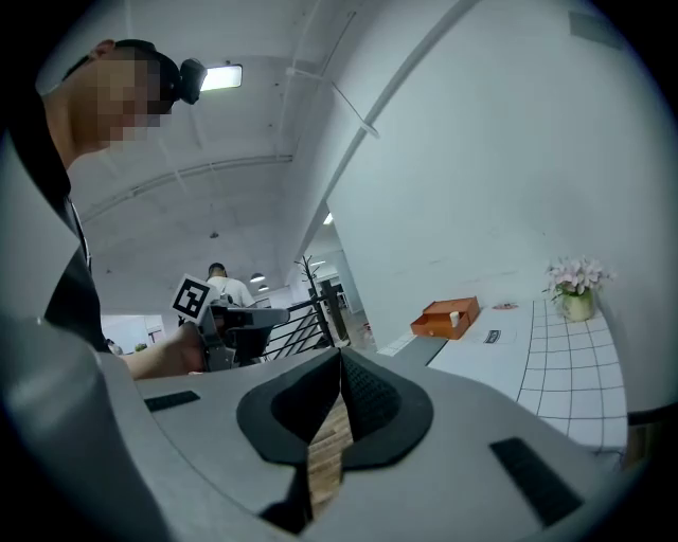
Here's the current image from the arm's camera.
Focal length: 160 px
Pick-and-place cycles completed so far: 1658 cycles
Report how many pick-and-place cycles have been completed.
1658 cycles have been completed so far.
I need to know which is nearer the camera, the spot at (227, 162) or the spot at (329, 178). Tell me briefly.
The spot at (329, 178) is nearer.
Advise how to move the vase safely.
Grip the vase gently around its body and keep it upright so that it doesn't tip over.
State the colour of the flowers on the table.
The flowers are pale pink.
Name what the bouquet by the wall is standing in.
A greenish vase.
